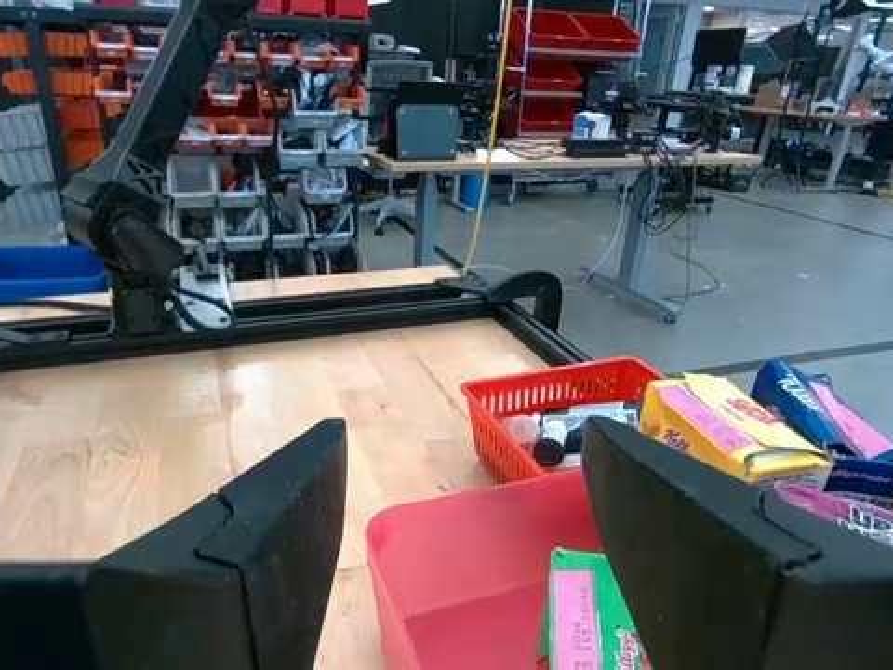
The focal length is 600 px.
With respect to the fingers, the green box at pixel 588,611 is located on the right.
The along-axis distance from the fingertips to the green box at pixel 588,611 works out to 4 centimeters.
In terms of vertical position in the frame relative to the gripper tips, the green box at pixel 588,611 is further down.
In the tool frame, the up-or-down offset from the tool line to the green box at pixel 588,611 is 8 centimeters down.
